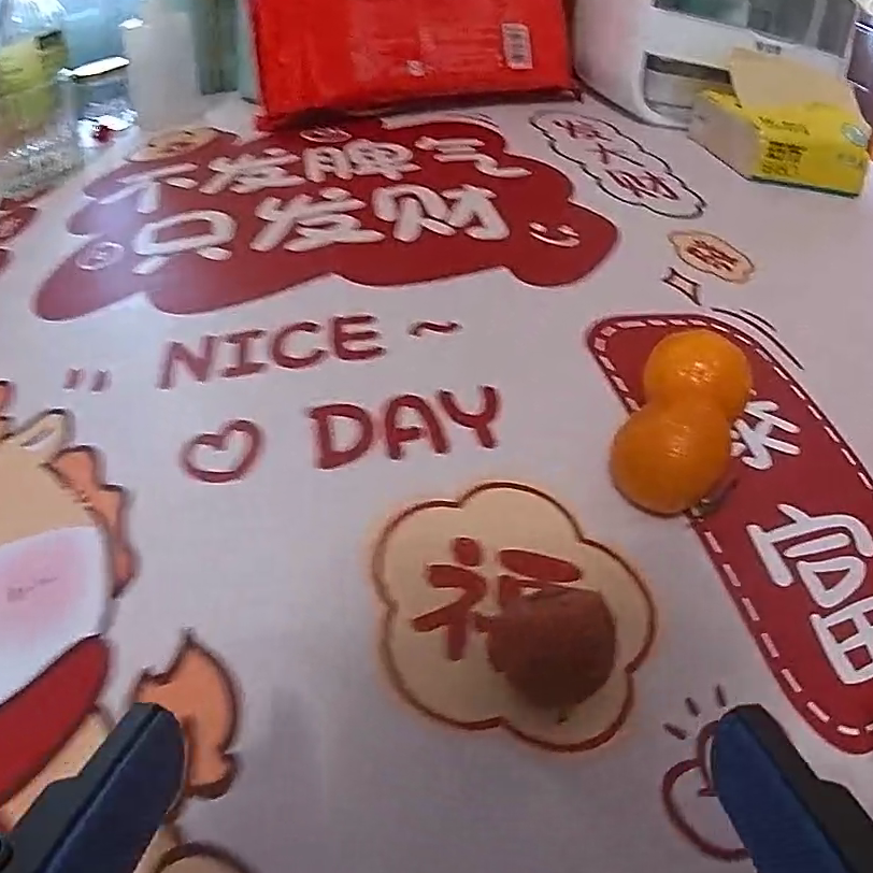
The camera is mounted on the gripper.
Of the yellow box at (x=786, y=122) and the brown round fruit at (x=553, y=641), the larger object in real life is the yellow box.
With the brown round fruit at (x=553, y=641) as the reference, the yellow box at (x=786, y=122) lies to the right in the picture.
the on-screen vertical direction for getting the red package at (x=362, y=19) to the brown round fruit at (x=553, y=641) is down
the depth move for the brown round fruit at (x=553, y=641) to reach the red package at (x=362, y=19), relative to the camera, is farther
